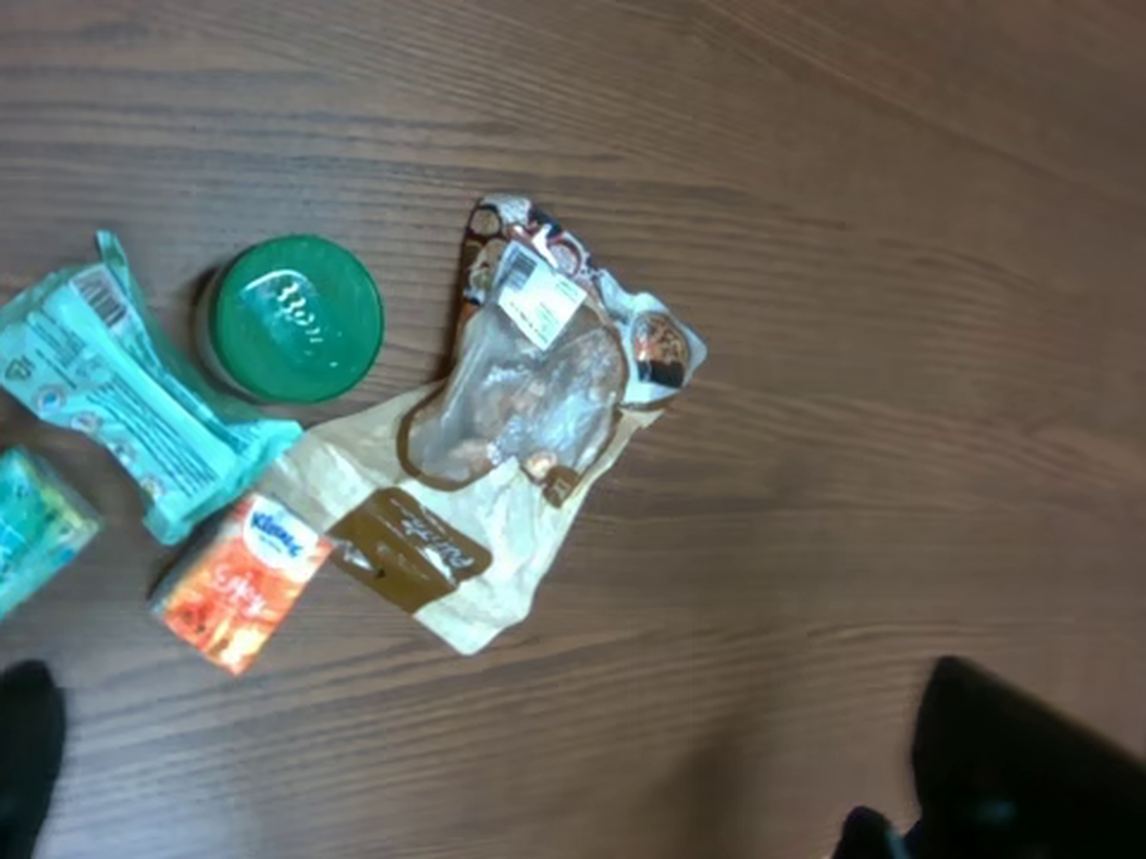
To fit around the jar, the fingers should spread 66 mm.
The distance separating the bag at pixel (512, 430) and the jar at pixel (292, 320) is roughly 144 mm.
